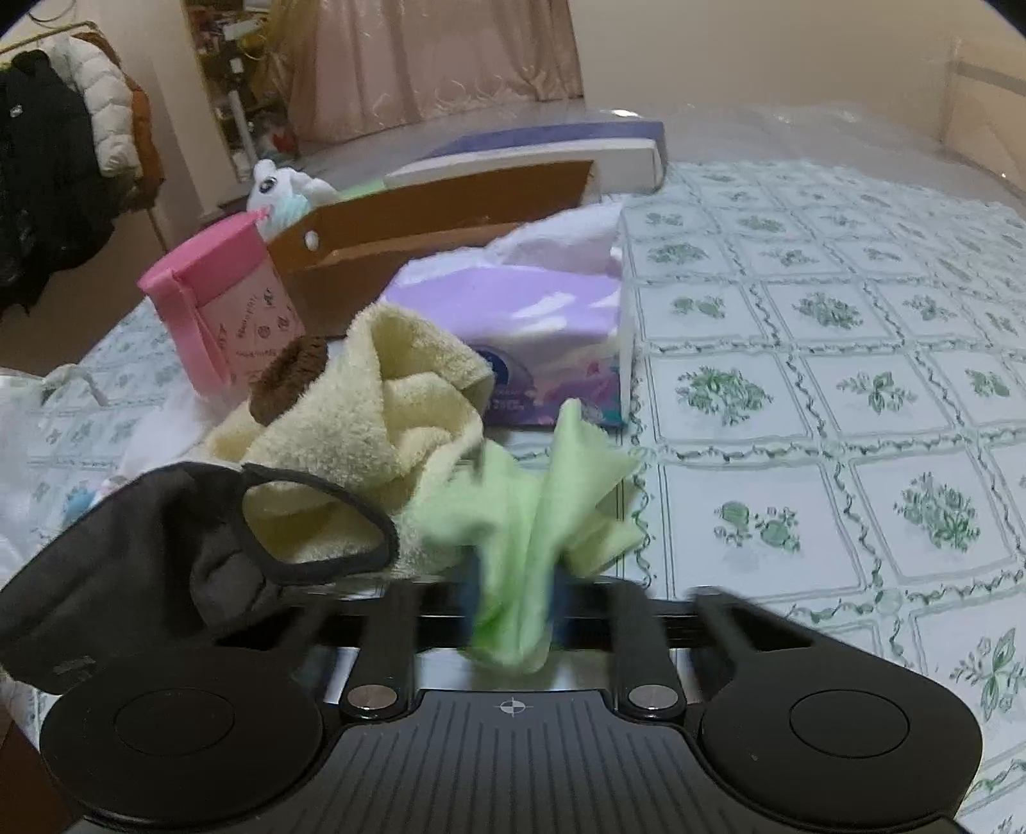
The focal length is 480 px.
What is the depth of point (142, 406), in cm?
36.9
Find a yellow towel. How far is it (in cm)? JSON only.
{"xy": [393, 409], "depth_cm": 18.8}
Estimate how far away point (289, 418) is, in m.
0.18
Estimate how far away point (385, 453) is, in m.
0.17
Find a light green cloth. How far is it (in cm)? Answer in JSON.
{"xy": [561, 505], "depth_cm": 13.5}
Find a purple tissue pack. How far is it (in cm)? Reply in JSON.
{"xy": [553, 334], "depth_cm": 20.4}
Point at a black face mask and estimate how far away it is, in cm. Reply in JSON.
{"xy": [165, 560], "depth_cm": 13.9}
